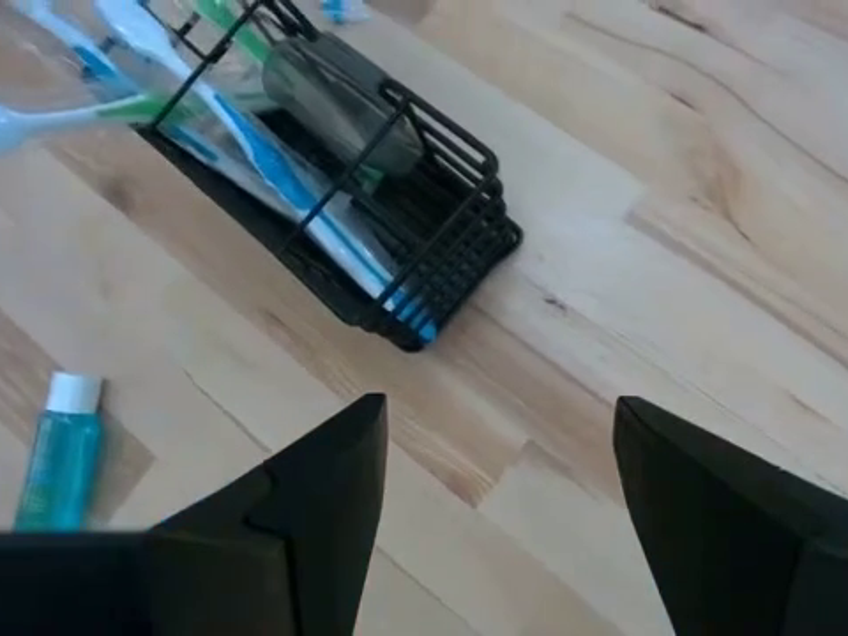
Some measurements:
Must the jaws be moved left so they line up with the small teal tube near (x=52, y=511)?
yes
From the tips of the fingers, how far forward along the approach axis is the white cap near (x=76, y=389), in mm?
~167 mm
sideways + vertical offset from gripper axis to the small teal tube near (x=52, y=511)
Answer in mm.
212 mm to the left, 136 mm down
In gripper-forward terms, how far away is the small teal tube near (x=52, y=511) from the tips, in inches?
~5.5 in
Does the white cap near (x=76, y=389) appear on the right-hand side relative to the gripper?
no
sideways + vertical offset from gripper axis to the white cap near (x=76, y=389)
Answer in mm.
203 mm to the left, 81 mm down
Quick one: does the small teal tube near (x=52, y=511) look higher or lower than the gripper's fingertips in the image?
lower
